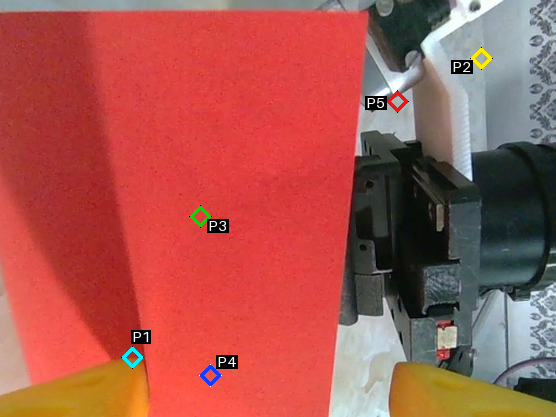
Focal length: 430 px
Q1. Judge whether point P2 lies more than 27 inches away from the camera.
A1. no

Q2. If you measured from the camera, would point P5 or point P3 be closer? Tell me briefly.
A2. Looks like point P3.

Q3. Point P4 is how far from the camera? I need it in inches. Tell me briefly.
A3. About 3.7 inches.

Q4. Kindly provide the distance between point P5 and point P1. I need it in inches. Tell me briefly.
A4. Somewhere around 12.1 inches.

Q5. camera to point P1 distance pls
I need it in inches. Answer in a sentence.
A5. I'd say 3.5 inches.

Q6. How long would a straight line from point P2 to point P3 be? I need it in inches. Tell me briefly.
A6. Best guess: 21.2 inches.

